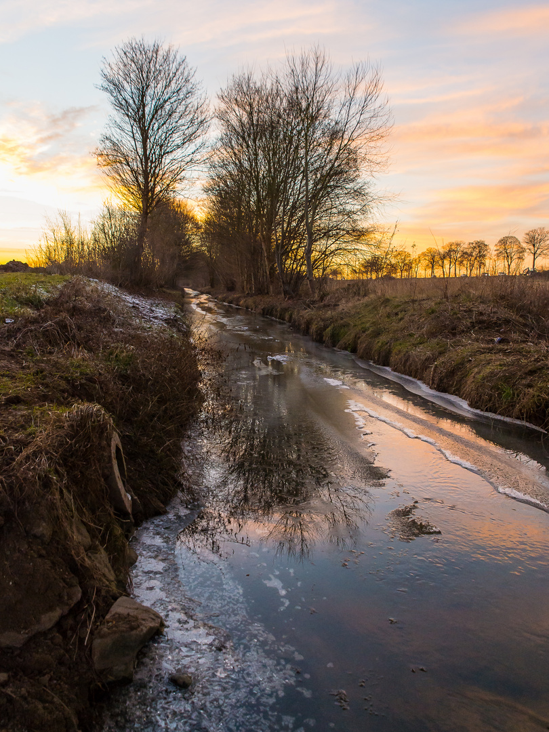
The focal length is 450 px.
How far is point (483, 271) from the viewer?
12.1m

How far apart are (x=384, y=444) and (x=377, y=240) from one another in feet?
52.7

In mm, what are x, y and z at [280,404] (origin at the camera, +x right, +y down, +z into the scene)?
(90, 612, 7059)

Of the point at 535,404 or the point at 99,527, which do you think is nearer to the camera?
the point at 99,527

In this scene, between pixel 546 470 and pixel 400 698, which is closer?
pixel 400 698

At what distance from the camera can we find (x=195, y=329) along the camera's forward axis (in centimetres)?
1508

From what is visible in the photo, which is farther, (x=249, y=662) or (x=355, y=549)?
(x=355, y=549)

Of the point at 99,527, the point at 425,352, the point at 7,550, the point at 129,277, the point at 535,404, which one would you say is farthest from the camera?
the point at 129,277

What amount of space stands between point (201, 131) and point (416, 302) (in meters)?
14.7

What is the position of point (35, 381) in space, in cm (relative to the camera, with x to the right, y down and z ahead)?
(-201, 13, 378)

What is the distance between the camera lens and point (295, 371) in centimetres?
976

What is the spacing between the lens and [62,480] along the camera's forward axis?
2541 millimetres

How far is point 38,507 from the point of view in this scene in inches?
89.4

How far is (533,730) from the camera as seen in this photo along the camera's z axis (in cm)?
199

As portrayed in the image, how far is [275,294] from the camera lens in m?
27.0

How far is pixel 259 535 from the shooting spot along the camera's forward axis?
3.48 meters

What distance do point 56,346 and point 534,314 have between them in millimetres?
8379

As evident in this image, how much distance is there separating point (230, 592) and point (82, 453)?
1295 mm

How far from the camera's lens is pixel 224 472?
4.57 metres

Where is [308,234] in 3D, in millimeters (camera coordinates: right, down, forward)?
(1495, -5875, 20047)

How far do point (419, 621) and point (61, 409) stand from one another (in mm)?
2685

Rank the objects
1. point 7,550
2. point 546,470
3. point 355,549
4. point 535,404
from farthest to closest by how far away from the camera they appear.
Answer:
point 535,404, point 546,470, point 355,549, point 7,550

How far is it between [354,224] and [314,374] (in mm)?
12926
